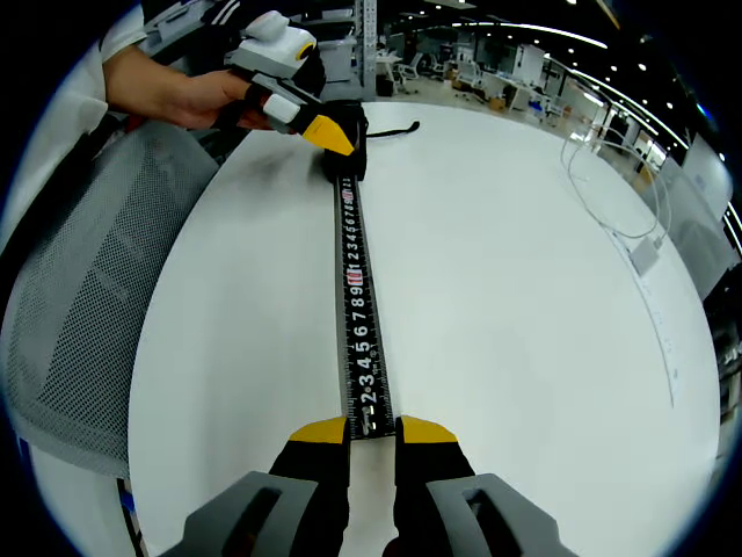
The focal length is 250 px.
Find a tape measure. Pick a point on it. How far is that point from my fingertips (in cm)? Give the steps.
Where the fingertips would meet: pixel (381, 407), depth: about 12.5 cm
Tape measure: pixel (359, 333), depth: about 14.0 cm
Forward = object depth - fingertip depth = 14.0 - 12.5 = 1.5 cm
Right of the fingertips: about -1.2 cm
Down from the fingertips: about -3.9 cm
Distance = sqrt(forward^2 + right^2 + down^2) = sqrt(1.5^2 + (-1.2)^2 + (-3.9)^2) = 4.3 cm
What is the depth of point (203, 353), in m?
0.140
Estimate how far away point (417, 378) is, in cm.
14.0
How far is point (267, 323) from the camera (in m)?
0.155
